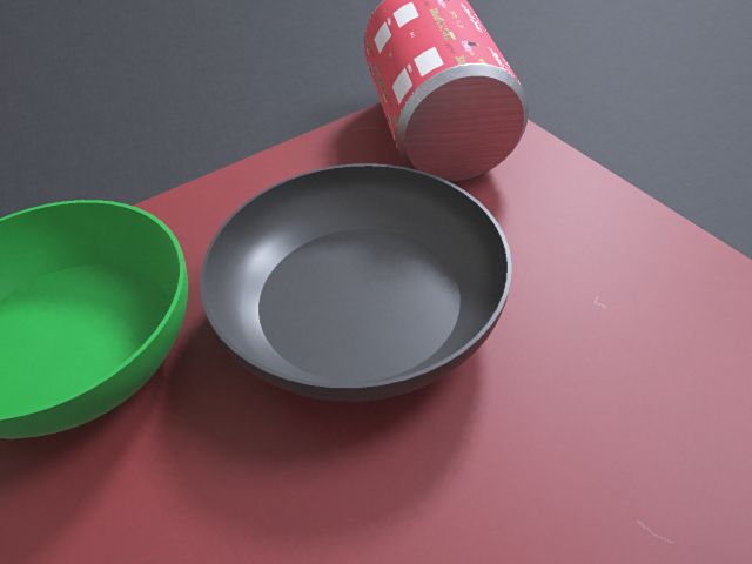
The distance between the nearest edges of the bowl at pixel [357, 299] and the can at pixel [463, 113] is 2.0 centimeters.
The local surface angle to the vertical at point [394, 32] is 48 degrees.
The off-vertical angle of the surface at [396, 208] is 50 degrees.
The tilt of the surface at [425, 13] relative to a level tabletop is 9 degrees.
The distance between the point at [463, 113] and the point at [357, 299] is 11.5 centimeters.
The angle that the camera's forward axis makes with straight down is 43 degrees.
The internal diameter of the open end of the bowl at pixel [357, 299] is 13.4 centimeters.
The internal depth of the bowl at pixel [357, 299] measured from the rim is 2.7 centimeters.
